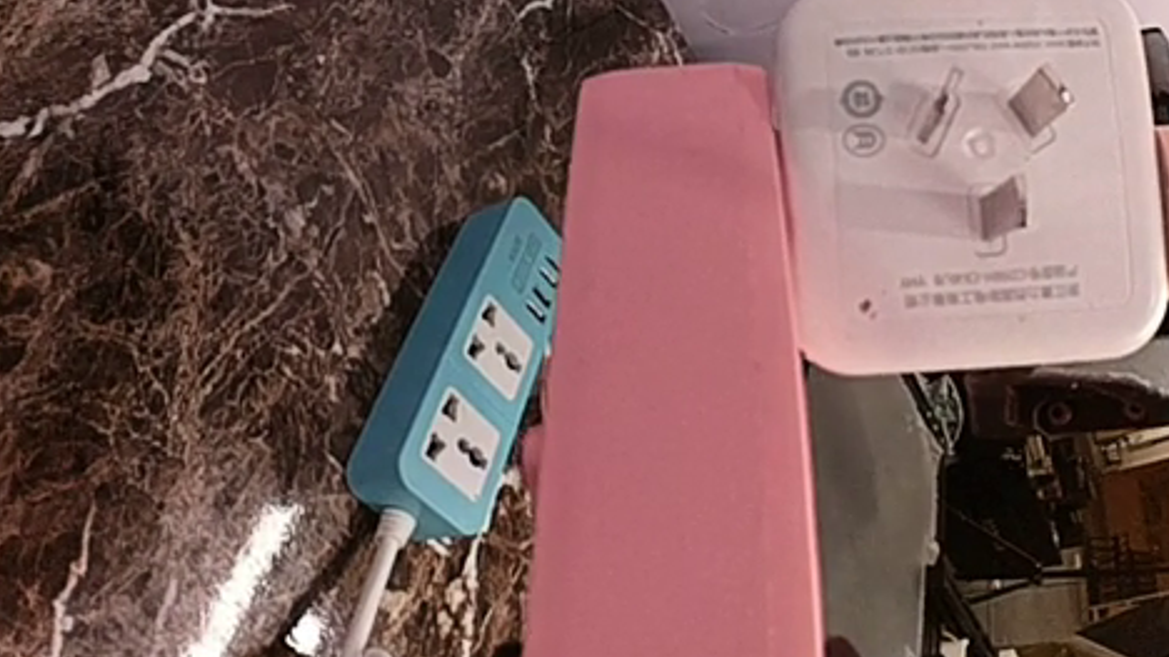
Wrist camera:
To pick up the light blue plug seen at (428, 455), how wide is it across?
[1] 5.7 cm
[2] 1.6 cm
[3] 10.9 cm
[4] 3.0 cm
1
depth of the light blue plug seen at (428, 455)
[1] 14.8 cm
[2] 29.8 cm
2
